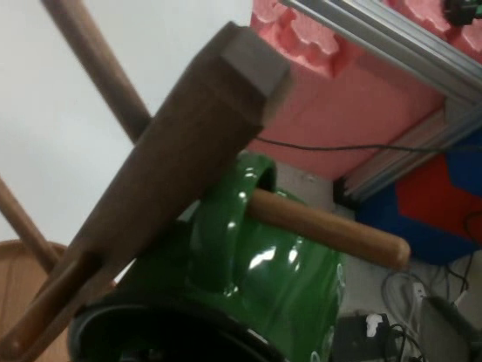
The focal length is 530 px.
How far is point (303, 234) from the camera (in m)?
0.147
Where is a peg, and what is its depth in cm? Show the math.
Location: (325, 231)
Endpoints: (250, 201), (409, 258)
Size in the image = √((409 - 250)² + (258 - 201)²) = 169 px
Actual size ≈ 4.6 cm
Distance from the camera = focal length × actual size / size in the image = 530 × 4.6 / 169 = 14.4 cm
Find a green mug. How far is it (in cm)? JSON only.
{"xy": [264, 270], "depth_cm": 16.2}
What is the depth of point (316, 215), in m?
0.146
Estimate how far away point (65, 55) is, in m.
0.493
